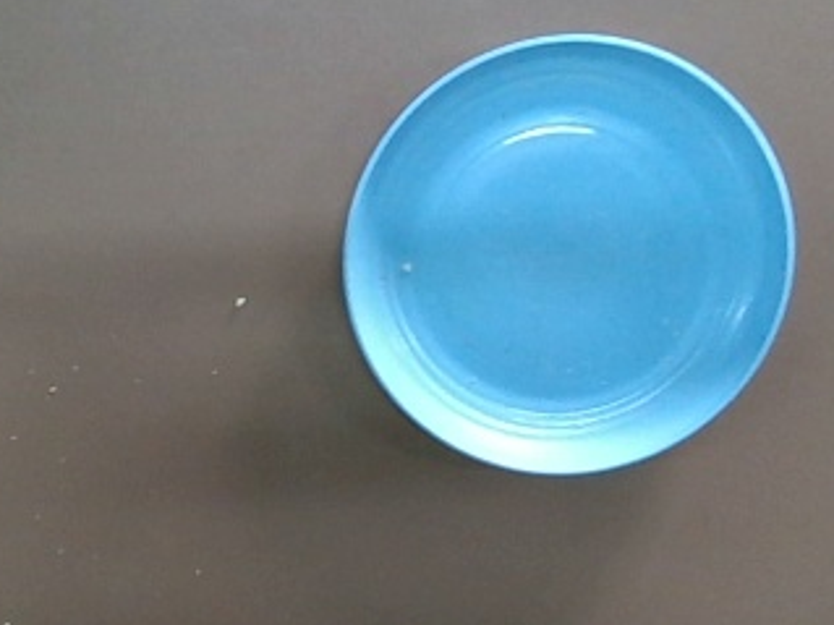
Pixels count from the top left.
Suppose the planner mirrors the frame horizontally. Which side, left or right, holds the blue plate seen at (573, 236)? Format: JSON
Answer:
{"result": "left"}
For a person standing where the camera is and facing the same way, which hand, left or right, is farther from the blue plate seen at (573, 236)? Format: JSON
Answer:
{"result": "left"}
